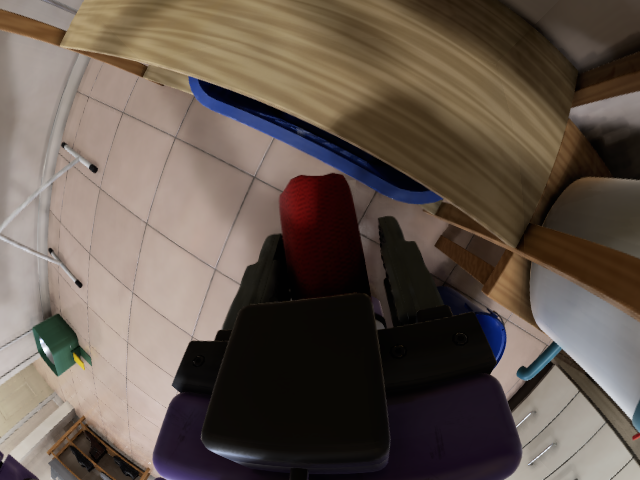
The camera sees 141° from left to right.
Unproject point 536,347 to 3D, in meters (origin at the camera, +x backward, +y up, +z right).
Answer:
(-0.757, -0.451, 0.908)

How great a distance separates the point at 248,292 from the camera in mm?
112

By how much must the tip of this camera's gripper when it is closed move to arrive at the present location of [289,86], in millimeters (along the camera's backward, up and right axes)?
(-93, 172, -41)

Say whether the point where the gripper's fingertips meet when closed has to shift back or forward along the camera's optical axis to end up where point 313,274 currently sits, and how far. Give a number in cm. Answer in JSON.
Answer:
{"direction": "back", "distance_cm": 4.4}

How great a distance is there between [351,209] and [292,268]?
41mm

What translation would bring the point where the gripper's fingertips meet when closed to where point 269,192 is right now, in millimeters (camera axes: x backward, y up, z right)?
(-585, 142, -156)

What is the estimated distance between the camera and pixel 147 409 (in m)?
1.093

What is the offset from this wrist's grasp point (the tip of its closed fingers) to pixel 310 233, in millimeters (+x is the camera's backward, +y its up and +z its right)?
(40, 6, -12)

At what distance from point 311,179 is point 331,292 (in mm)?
54

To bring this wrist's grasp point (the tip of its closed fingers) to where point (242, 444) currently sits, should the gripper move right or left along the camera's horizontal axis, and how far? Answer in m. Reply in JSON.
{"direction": "left", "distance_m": 0.020}

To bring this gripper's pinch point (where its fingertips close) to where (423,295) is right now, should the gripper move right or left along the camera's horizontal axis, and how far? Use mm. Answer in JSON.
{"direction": "right", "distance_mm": 30}

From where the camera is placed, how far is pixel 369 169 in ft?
1.265

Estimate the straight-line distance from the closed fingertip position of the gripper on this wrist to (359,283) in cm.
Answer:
4.5

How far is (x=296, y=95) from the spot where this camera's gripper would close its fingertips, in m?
0.189

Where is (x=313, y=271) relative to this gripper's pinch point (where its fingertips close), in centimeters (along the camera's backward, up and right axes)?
(4.4, -1.1, -1.1)

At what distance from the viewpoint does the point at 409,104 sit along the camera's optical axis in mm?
242

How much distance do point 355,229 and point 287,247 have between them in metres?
0.036

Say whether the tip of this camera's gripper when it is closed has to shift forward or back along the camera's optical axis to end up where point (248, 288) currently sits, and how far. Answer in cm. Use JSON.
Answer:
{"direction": "back", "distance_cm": 4.4}

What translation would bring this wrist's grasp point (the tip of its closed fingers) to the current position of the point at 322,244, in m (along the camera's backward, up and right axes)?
(0.041, 0.001, -0.007)

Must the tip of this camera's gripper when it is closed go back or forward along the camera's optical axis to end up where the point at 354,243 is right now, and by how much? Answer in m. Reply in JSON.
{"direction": "back", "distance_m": 0.036}
